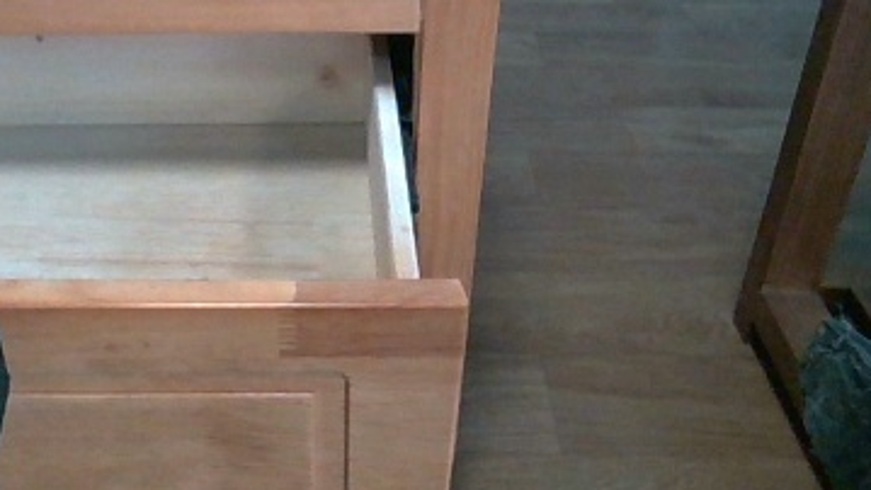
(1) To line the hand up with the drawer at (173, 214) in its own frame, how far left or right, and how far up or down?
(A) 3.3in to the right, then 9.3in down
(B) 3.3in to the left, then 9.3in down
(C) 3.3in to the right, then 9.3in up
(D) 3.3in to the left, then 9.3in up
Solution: (B)
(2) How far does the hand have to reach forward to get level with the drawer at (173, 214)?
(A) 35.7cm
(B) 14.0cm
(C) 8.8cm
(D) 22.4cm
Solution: (A)
